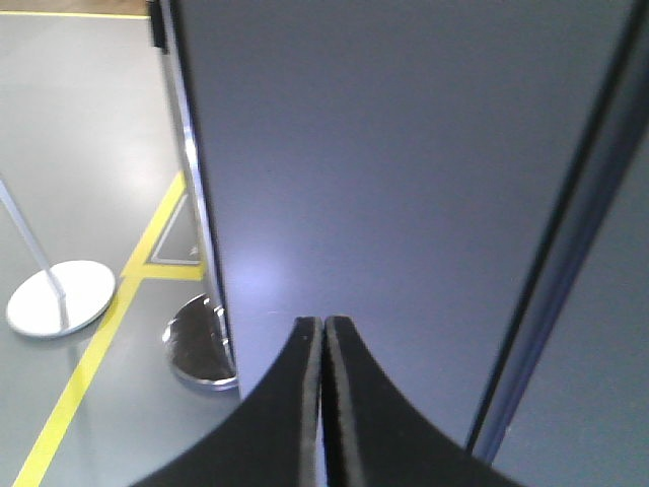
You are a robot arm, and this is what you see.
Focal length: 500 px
In this photo, of the surface at [74, 45] and the surface at [402, 73], the more distant one is the surface at [74, 45].
Seen from the camera, the surface at [420, 101] lies at a depth of 0.5 m.
The surface at [193, 300] sits 1.4 m from the camera.
In the real scene, the surface at [150, 139] and the surface at [402, 73] are separated by 2.0 m, point to point.
Looking through the camera, the surface at [150, 139] is about 2.2 m away.
Given the surface at [97, 51] and the surface at [375, 409], the farther one from the lens is the surface at [97, 51].
The distance of the surface at [420, 101] from the surface at [193, 300] is about 1.1 m.
